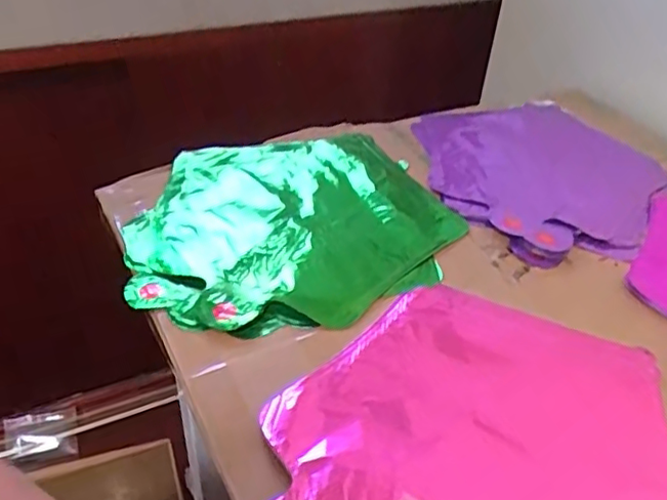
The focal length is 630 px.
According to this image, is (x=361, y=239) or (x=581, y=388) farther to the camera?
(x=361, y=239)

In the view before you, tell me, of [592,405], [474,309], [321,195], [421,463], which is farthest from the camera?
[321,195]

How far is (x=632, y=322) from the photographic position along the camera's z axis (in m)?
0.459

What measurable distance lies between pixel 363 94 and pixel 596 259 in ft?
2.307

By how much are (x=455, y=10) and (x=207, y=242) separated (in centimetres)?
79.5

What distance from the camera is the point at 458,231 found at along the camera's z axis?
527 millimetres

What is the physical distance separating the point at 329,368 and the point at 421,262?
0.131 metres

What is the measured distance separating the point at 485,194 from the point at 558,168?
10.1 centimetres

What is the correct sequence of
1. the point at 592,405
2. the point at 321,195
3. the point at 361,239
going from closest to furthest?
the point at 592,405 < the point at 361,239 < the point at 321,195

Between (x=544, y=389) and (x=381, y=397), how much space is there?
10.3 cm

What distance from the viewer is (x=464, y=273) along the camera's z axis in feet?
1.596

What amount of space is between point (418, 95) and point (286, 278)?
0.841 meters

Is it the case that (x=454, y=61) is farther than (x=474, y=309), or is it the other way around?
(x=454, y=61)

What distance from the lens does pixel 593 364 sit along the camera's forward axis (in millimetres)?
419

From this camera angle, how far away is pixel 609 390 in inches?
15.74

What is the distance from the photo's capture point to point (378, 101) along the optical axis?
1.173 meters

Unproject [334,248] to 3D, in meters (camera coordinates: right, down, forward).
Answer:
(0.001, -0.001, 0.498)

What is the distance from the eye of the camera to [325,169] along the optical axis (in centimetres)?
59.6

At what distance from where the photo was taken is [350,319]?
440 mm

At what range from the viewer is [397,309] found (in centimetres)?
44.7

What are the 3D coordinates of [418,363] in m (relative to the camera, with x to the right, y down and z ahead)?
(0.054, 0.072, 0.405)

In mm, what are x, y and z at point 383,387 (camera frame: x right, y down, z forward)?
(31, 85, 389)

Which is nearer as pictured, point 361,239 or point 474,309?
point 474,309
